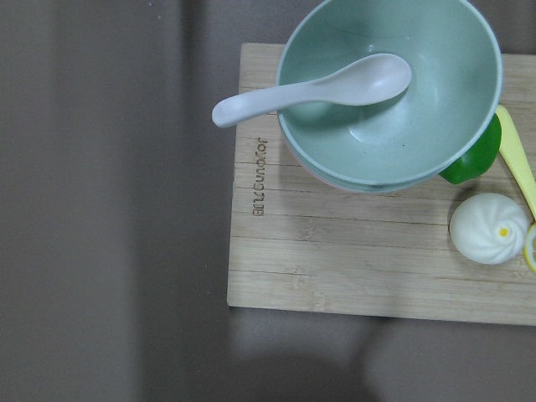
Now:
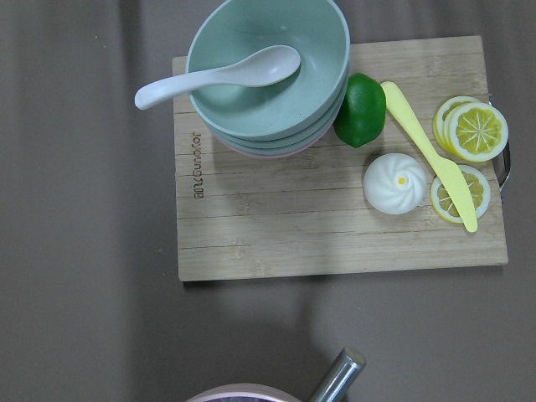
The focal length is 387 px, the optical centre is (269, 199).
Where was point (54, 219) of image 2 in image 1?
[89, 217]
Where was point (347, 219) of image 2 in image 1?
[425, 260]
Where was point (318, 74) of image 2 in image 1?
[434, 98]
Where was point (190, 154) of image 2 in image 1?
[253, 163]
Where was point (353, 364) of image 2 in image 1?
out of view
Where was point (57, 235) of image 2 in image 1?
[92, 236]
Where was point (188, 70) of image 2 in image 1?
[279, 81]
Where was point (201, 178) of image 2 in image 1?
[262, 193]
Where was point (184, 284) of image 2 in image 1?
[231, 309]
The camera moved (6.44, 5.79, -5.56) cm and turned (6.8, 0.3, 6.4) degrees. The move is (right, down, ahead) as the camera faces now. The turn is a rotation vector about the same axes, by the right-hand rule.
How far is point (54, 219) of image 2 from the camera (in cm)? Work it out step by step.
In image 1: (89, 217)
Lens distortion: small
With the camera's turn undone = (89, 217) rotated by (-6.8, -0.3, -6.4) degrees = (89, 284)
Disparity in y = 284 - 219 = 65 px
Pixels from centre = 284 - 199 = 85 px
Depth = (focal length * move down - pixels from centre * move ahead) / disparity = (387 * 5.79 - 85 * (-5.56)) / 65 = (2240.73 - (-472.6)) / 65 = 2713.33 / 65 = 41.7 cm
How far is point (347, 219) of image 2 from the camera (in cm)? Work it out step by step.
In image 1: (425, 260)
Lens distortion: small
With the camera's turn undone = (425, 260) rotated by (-6.8, -0.3, -6.4) degrees = (435, 290)
Disparity in x = 435 - 347 = 88 px
Pixels from centre = 435 - 269 = 166 px
Depth = (focal length * move right - pixels from centre * move ahead) / disparity = (387 * 6.44 - 166 * (-5.56)) / 88 = (2492.28 - (-922.96)) / 88 = 3415.24 / 88 = 38.8 cm
